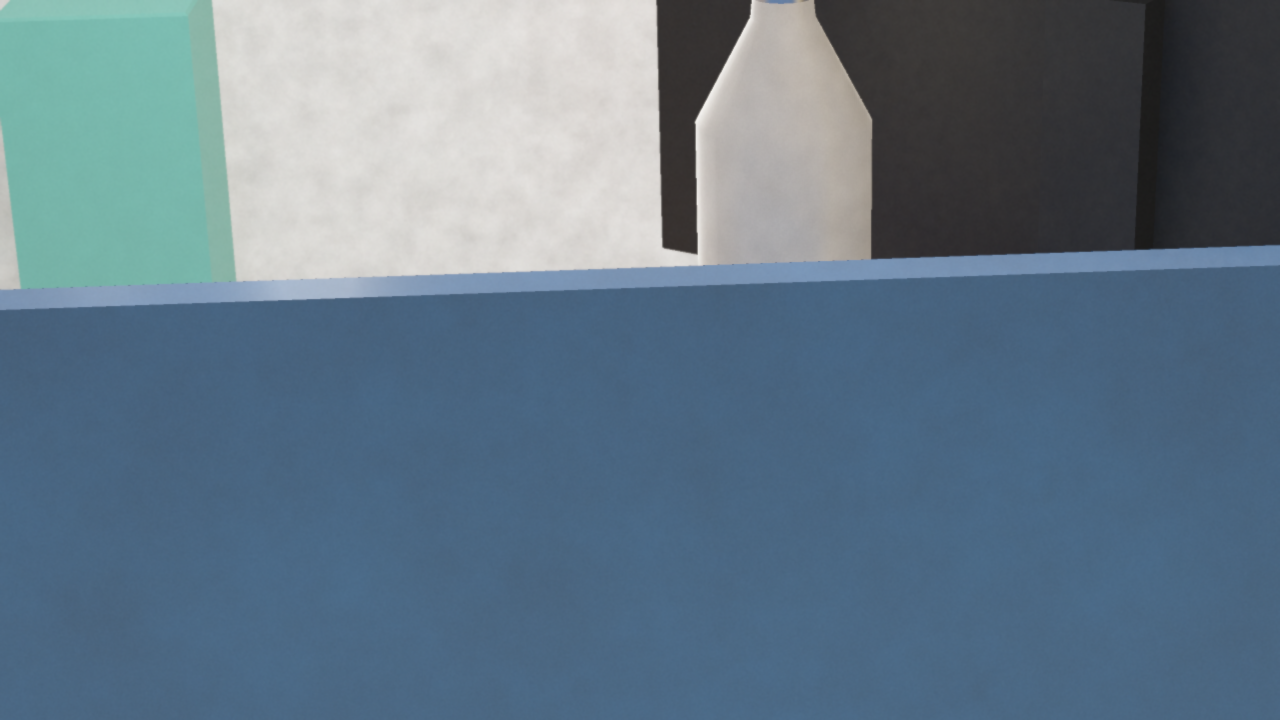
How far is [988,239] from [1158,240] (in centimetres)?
10.1

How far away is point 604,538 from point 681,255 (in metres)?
3.204

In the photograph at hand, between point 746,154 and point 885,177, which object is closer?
point 746,154

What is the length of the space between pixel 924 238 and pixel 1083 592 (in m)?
0.601

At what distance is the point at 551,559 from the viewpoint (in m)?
0.814

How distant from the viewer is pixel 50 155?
10.382ft

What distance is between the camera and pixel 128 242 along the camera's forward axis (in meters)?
3.208

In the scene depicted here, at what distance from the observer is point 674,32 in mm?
1462

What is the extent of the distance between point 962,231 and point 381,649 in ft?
2.131

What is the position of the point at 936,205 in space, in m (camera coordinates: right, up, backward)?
(0.166, 0.086, -1.397)

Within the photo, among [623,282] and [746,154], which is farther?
[746,154]

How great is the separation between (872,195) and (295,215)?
255.8cm

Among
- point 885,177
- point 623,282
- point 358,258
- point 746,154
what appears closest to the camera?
point 623,282

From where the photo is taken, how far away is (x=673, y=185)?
1.496 meters

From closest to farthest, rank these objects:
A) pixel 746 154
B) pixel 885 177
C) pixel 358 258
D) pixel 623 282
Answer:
1. pixel 623 282
2. pixel 746 154
3. pixel 885 177
4. pixel 358 258

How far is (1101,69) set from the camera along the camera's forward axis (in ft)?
4.215

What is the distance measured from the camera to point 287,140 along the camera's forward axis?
3842 millimetres

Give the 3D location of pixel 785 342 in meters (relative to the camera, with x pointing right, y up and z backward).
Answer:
(0.046, 0.006, -0.790)

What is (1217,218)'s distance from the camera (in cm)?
130.2

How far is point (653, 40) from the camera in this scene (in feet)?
12.722

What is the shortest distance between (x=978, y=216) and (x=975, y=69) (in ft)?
0.272

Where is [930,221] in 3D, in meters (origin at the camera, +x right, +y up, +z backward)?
(0.163, 0.078, -1.402)

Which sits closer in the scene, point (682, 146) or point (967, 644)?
point (967, 644)
